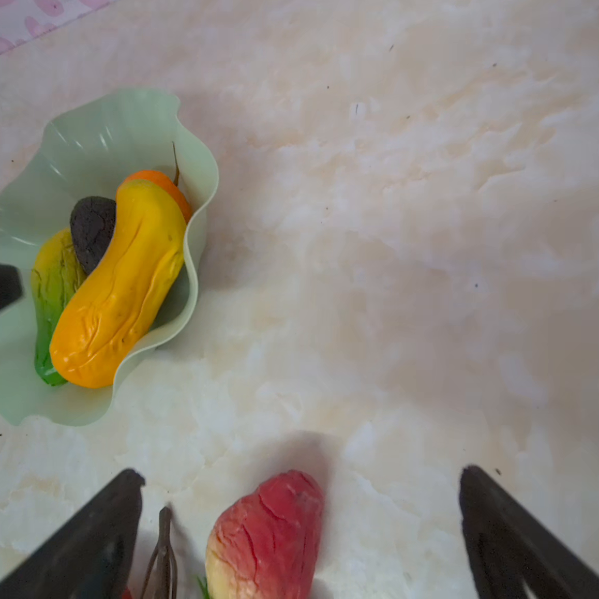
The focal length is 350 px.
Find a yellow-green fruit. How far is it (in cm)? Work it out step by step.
Position in the image: (56, 274)
Edges: (39, 375), (67, 227)
Apparent span = sqrt((67 - 39)^2 + (375 - 227)^2) = 151 px
Real span: about 10.9 cm
Distance = focal length * real span / apparent span = 350 * 10.9 / 151 = 25.3 cm
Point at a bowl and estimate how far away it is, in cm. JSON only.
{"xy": [111, 138], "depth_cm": 28.1}
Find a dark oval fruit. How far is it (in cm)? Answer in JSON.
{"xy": [94, 212], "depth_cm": 25.5}
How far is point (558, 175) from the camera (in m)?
0.187
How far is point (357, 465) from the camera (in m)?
0.191
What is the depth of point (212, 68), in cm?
32.0
